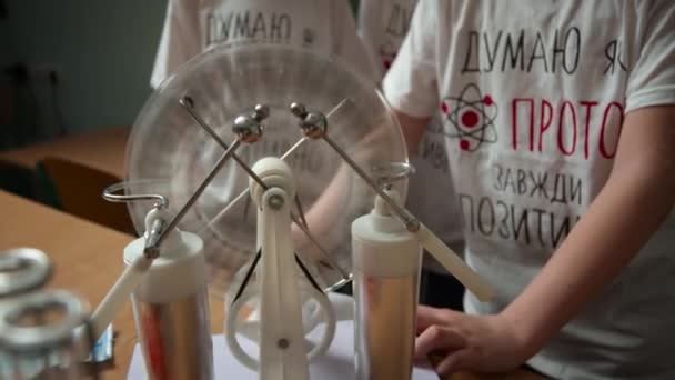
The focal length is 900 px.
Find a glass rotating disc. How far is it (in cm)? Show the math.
Location: (311, 162)
Opposite edges: (127, 153), (404, 149)
Span in pixels = √((404 - 127)² + (153 - 149)²) = 277 px
Actual span ≈ 27.0 cm
Depth = focal length × actual span / span in pixels = 900 × 27.0 / 277 = 87.7 cm
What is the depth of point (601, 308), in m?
1.115
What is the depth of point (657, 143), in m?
0.970
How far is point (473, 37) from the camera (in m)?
1.132
